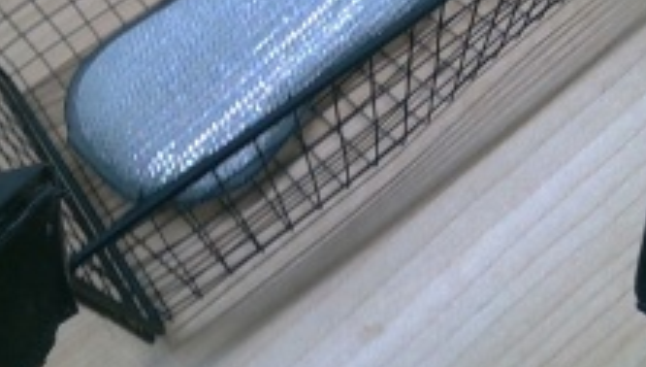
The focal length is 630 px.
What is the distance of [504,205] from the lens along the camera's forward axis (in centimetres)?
22.8

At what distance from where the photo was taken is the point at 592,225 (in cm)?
22.1

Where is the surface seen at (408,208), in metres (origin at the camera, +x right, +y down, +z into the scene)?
(0.031, 0.009, 0.232)

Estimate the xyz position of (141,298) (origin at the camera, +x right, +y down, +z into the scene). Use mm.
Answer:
(-65, 41, 223)

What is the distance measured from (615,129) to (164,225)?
170 mm

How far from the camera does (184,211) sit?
0.784ft

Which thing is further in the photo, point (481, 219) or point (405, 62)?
point (405, 62)

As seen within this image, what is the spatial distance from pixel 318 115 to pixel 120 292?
10.1cm

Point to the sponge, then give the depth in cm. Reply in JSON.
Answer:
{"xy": [257, 42], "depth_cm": 24.5}

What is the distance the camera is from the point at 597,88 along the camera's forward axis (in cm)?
24.2

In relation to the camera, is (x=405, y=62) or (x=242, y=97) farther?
(x=405, y=62)

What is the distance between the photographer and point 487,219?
8.92 inches

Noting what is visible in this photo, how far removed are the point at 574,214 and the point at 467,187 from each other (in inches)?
1.45

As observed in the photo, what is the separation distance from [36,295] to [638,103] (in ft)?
0.735

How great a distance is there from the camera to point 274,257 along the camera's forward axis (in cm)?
23.0

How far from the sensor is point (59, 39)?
11.26 inches

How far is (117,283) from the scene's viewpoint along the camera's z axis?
0.226 meters

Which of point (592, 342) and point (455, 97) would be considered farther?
point (455, 97)
